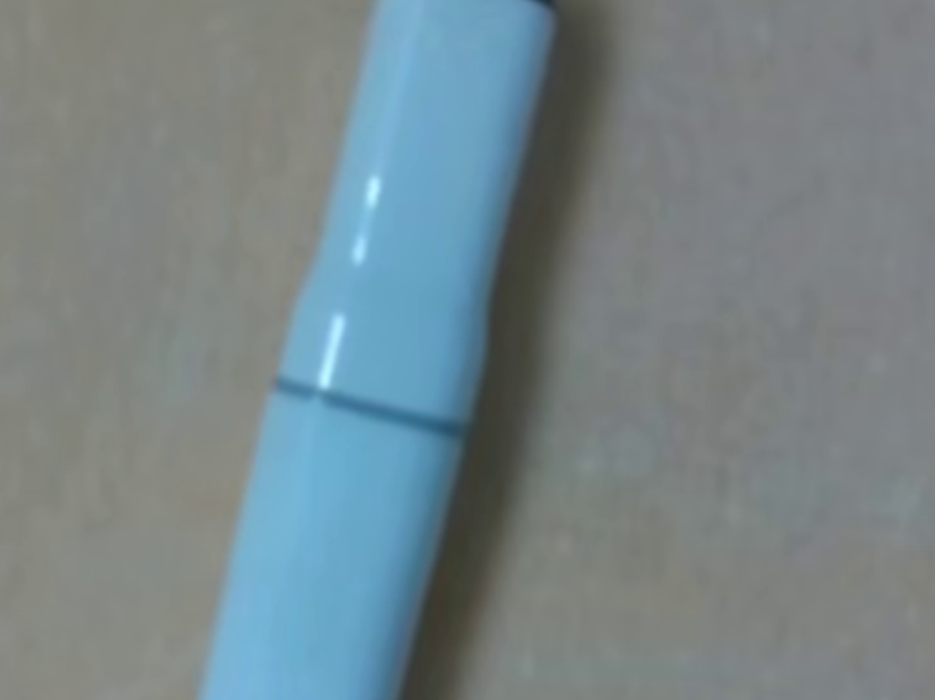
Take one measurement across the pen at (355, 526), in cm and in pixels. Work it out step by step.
Actual size ≈ 1.5 cm
Endpoints: (245, 498), (440, 548)
Apparent size = √((440 − 245)² + (548 − 498)²) = 201 px
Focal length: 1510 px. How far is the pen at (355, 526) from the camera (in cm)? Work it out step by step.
Distance from the camera = focal length × actual size ÷ apparent size = 1510 × 1.5 ÷ 201 = 11.3 cm
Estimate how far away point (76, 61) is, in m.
0.122
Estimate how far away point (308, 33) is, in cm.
12.0
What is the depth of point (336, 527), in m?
0.112
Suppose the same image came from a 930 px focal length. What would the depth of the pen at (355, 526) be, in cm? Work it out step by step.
Distance from the camera = focal length × actual size ÷ apparent size = 930 × 1.5 ÷ 201 = 6.9 cm
